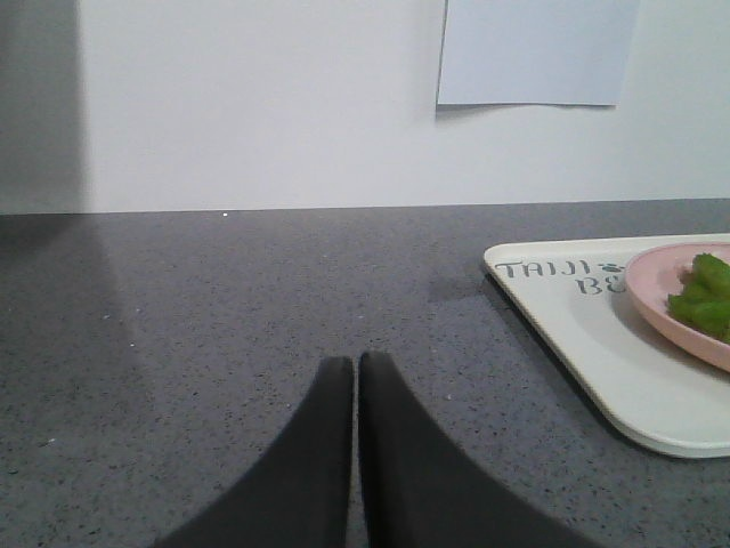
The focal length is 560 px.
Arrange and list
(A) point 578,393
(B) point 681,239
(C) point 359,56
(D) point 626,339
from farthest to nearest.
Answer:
1. (C) point 359,56
2. (B) point 681,239
3. (D) point 626,339
4. (A) point 578,393

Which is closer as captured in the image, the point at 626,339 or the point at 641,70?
the point at 626,339

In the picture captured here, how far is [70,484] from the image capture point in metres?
0.258

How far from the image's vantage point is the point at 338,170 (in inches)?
26.21

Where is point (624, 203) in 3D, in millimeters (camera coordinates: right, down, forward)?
(329, -57, 687)

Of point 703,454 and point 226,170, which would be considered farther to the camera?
point 226,170

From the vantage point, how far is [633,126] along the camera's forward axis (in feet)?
2.176

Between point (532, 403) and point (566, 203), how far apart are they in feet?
1.407

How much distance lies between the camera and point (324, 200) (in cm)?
67.9

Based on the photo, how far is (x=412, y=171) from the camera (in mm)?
670

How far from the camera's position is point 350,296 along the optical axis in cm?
44.4

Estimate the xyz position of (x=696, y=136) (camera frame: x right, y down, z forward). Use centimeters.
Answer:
(40.6, -13.5, 67.2)

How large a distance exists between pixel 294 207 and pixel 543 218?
28.7 centimetres

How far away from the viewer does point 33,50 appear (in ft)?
1.949

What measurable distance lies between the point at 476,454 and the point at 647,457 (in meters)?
0.083

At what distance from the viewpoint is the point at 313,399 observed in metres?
0.095

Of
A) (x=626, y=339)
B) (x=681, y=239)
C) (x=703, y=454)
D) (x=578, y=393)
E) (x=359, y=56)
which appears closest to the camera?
(x=703, y=454)

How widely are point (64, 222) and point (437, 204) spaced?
42.5cm

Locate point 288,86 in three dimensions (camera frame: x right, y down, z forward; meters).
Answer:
(-0.071, -0.182, 0.626)

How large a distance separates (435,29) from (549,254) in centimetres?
27.6

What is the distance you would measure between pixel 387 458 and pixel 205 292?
393 millimetres

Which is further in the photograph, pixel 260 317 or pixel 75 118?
pixel 75 118

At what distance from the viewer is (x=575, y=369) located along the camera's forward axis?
32.6 cm
